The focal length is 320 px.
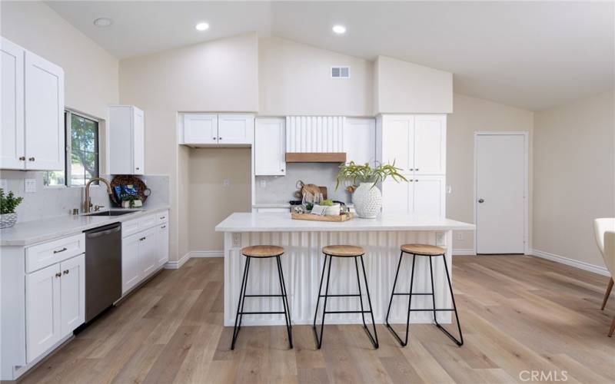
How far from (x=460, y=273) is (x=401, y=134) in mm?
2030

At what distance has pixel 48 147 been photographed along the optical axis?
2506 mm

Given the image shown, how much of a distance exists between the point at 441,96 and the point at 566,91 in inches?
63.0

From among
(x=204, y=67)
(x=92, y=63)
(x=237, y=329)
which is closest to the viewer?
(x=237, y=329)

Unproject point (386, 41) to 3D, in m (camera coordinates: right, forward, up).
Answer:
(1.00, 4.05, 1.92)

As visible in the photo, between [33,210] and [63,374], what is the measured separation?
4.97ft

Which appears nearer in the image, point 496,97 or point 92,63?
point 92,63

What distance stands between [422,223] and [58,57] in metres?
3.77

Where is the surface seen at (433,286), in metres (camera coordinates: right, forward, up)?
(1.07, 2.71, -0.80)

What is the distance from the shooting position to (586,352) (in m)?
2.27

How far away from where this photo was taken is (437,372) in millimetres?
2039

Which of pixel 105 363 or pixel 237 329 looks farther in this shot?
pixel 237 329

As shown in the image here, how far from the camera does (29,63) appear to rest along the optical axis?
228 centimetres

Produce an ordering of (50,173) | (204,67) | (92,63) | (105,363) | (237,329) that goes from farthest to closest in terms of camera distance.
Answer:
(204,67) > (92,63) > (50,173) > (237,329) > (105,363)

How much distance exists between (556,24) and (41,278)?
471 cm

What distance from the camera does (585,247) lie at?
4.39m

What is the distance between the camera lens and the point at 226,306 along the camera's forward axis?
2.65m

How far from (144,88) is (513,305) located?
5153 mm

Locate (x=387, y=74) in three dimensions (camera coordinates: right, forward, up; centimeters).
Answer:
(111, 446, 165)

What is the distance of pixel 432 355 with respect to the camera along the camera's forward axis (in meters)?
2.23

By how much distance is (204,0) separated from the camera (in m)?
3.51

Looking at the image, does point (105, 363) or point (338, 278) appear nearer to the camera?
point (105, 363)

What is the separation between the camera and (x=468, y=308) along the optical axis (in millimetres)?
3074
